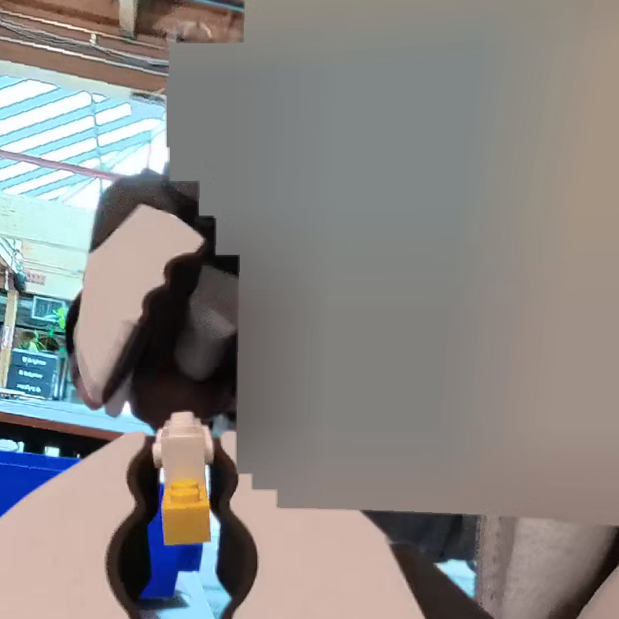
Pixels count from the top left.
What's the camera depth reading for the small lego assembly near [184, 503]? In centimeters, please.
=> Estimated at 10.0 cm.
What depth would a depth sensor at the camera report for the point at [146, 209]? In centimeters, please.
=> 22.6 cm from the camera.
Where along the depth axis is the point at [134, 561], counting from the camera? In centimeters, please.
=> Looks like 9.3 cm.
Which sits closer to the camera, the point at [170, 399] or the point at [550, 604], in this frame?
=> The closer one is the point at [170, 399].
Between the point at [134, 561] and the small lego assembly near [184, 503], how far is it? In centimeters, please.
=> Close to 1.3 cm.
